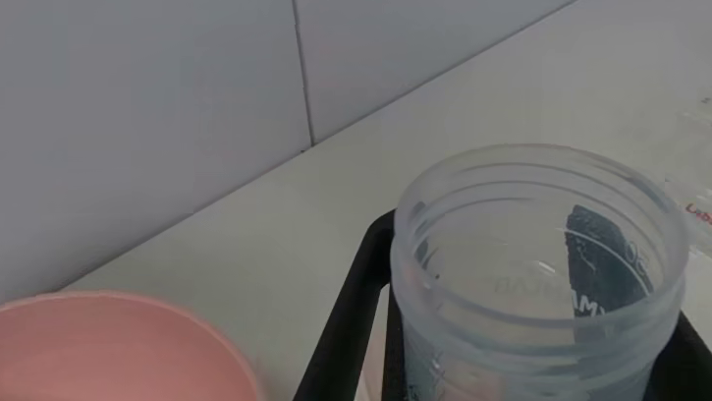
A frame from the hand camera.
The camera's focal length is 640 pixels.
Q: How do the spot at [576, 135] and the spot at [150, 153] compare, which is closer to the camera?
A: The spot at [150, 153]
Q: How do the spot at [326, 299] and the spot at [407, 173] compare, which is closer to the camera?
A: The spot at [326, 299]
Q: how far is it the spot at [252, 318] to the spot at [576, 135]
In inches, please.
A: About 9.6 in
Q: How far into the scene is the spot at [166, 150], counting from the camera? In inches, please.
A: About 13.7 in
Q: Depth estimate for the spot at [252, 318], please. In inches, please.
A: About 13.0 in
